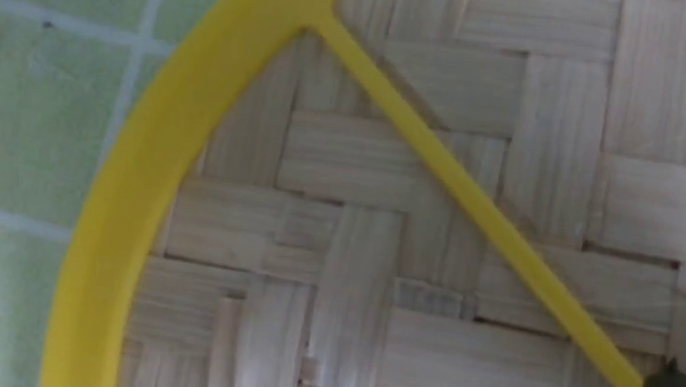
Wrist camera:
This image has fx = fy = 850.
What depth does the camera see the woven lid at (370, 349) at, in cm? Roughly 16.0 centimeters.
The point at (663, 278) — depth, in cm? Somewhere near 15.5 centimeters.
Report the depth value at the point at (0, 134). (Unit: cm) It's roughly 18.5 centimeters from the lens.
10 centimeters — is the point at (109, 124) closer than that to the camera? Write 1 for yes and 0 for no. 0
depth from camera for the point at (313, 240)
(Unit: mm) That's 163 millimeters.
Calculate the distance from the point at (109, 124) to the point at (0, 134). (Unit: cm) Around 2.3 centimeters, point to point.
